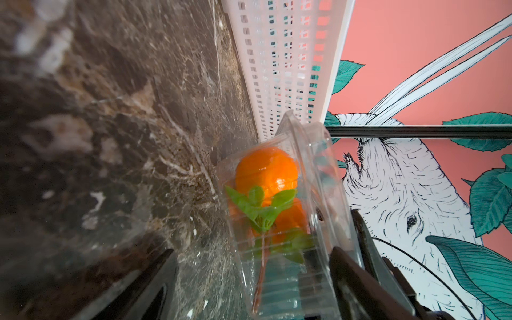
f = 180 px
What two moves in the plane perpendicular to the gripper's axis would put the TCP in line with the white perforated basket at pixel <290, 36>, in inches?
right 1.5 inches / up 4.2 inches
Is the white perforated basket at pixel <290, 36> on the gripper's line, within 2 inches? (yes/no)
no
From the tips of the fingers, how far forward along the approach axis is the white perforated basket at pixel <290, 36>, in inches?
5.5 inches
